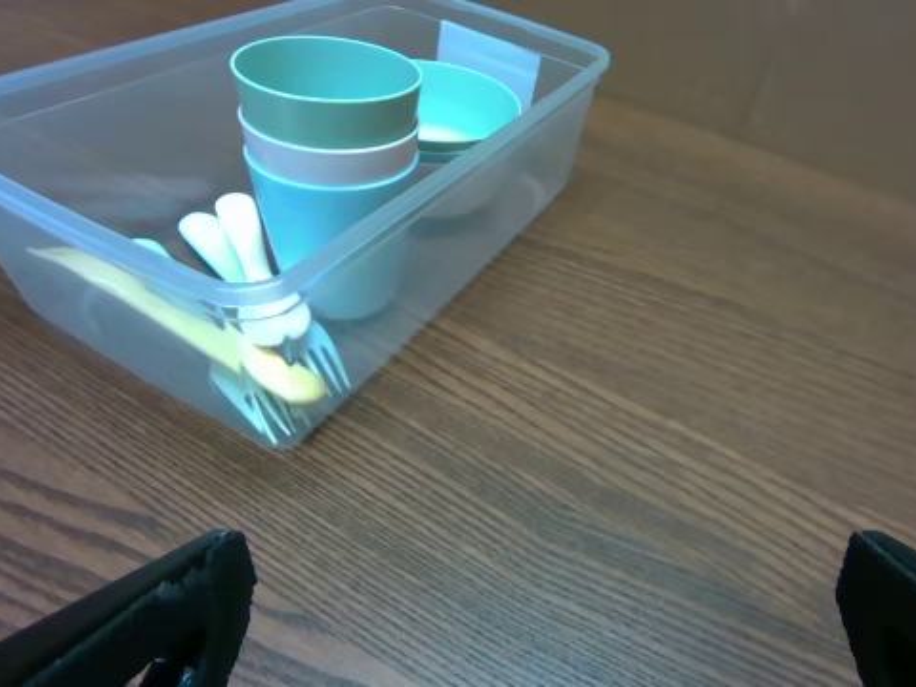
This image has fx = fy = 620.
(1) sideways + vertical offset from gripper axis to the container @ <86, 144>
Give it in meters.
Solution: 0.22 m left / 0.03 m up
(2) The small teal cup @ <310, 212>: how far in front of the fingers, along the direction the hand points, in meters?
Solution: 0.19 m
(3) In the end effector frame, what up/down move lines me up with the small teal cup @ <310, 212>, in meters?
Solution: 0.01 m up
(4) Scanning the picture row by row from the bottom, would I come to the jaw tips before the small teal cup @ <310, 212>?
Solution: yes
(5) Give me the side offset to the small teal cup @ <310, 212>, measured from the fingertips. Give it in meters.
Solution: 0.10 m left
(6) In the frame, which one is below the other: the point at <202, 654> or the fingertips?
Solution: the point at <202, 654>
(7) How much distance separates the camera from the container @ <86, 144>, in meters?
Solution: 0.29 m
